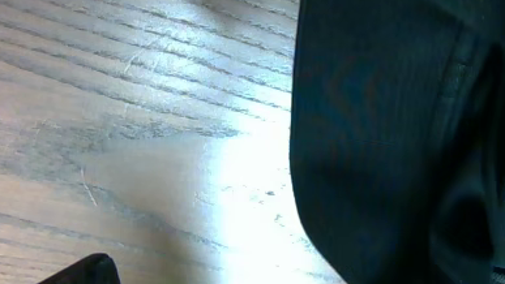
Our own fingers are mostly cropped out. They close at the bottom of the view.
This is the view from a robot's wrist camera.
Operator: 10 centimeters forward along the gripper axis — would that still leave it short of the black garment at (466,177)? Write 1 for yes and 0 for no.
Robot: 0
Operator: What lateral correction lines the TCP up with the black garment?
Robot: 5.9 centimeters to the right
